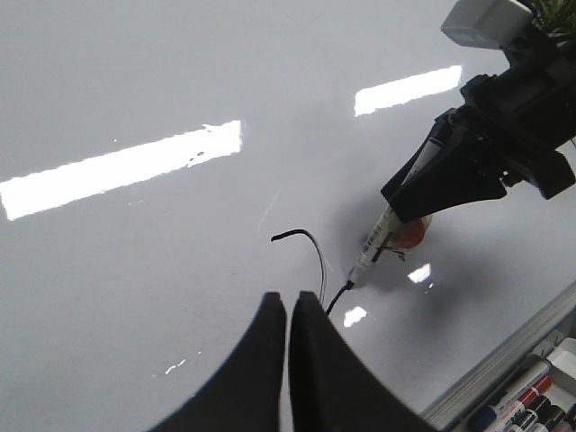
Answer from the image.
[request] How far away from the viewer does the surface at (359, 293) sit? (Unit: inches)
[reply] Roughly 13.5 inches.
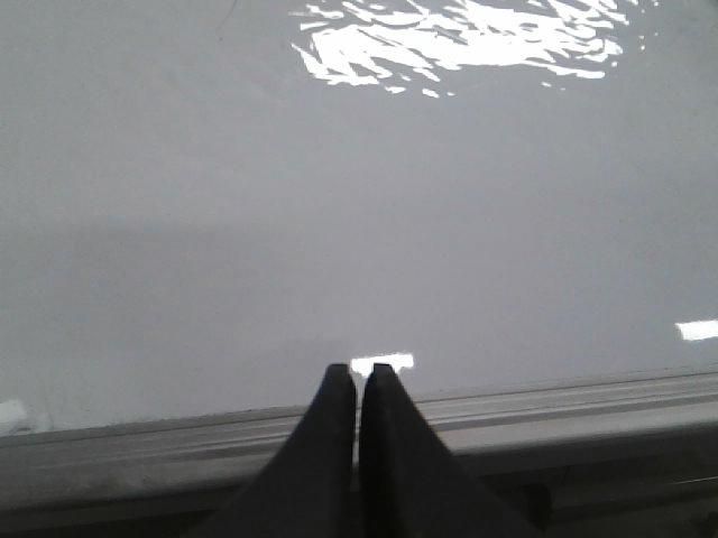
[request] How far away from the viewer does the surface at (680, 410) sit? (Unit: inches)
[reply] Roughly 6.7 inches.
